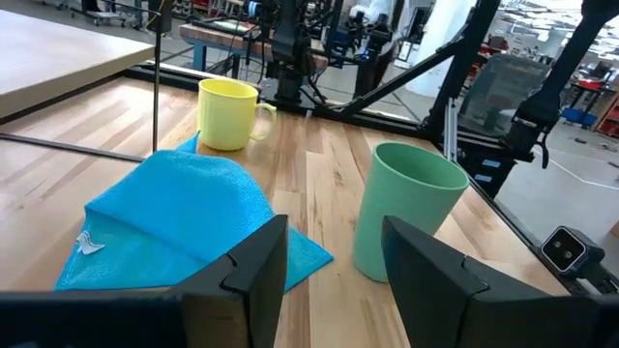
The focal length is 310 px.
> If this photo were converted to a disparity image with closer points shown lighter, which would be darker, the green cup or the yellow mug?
The yellow mug
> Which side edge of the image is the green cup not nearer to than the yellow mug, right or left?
Left
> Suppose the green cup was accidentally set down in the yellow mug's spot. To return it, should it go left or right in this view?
Right
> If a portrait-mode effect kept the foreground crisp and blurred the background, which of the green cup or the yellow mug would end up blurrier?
The yellow mug
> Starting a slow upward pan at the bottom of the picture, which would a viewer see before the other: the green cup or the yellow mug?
The green cup
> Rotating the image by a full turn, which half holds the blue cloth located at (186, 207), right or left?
Left
